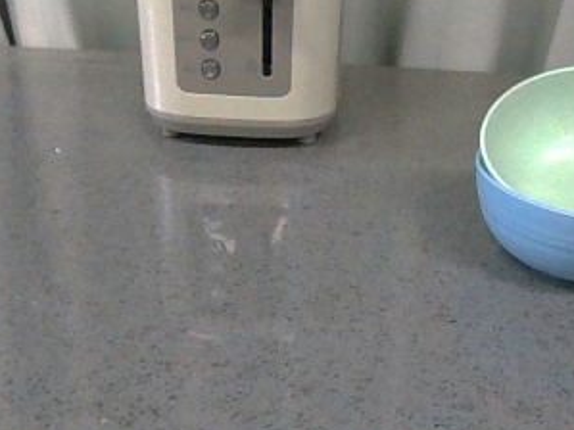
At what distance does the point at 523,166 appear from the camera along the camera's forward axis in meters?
0.460

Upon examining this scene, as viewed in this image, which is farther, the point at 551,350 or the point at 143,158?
the point at 143,158

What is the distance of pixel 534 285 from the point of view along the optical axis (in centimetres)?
42.8

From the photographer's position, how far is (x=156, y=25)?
56.7 cm

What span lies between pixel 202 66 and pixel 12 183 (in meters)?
0.157

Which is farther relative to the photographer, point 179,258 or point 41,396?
point 179,258

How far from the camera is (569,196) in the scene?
18.00 inches

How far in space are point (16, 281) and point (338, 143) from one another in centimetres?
29.7

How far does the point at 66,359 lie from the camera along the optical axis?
0.358m

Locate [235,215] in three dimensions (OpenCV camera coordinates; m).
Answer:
(-0.033, 0.002, 0.505)

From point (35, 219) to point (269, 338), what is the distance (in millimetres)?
200

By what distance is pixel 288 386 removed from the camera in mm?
341

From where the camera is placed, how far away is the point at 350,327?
38.6cm

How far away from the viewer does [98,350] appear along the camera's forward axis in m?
0.365

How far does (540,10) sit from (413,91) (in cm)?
16.1

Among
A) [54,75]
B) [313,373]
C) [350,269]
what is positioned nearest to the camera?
[313,373]

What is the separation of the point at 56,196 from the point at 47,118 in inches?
6.77

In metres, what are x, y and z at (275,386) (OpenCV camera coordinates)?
(-0.005, 0.078, 0.341)

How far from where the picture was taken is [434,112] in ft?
2.347

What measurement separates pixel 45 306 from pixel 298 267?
140mm

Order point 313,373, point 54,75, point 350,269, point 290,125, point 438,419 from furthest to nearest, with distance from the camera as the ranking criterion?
point 54,75 → point 290,125 → point 350,269 → point 313,373 → point 438,419

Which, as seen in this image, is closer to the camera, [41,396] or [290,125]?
[41,396]

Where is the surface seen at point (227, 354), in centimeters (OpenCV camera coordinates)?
(-2.8, 6.7, 36.4)
